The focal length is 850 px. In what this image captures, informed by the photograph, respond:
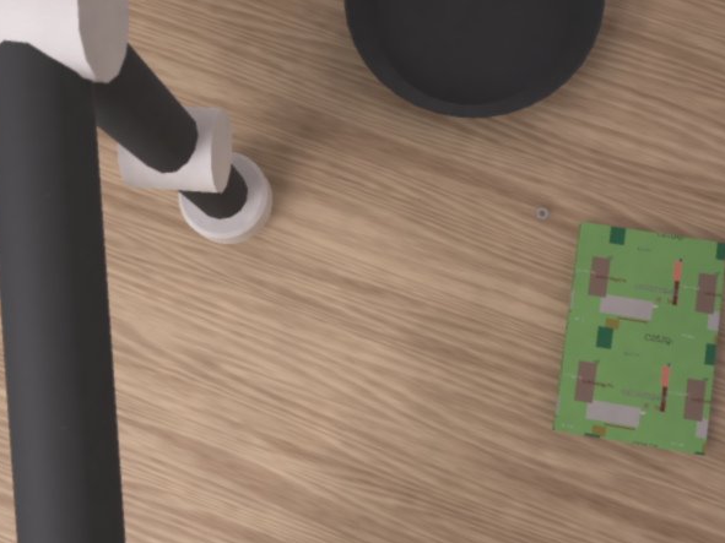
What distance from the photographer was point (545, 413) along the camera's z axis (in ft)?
2.52

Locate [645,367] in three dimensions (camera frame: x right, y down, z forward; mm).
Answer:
(251, 85, 755)

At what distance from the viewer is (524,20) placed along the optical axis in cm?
81.9

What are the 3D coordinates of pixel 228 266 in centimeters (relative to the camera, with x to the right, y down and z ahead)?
(-12.6, -0.5, 80.8)

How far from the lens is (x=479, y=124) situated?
81.1cm

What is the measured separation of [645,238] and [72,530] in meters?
0.56

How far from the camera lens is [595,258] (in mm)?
772

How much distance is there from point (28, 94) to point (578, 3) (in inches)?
22.69

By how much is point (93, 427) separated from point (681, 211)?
1.923ft

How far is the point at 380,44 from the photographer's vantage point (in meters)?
0.82

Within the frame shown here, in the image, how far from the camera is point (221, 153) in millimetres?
637

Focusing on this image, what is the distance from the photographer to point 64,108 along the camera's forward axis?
1.281ft

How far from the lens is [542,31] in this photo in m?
0.82

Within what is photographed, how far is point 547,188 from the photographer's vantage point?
0.80m

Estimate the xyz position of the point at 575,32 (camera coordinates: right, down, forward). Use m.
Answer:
(0.201, -0.225, 0.799)
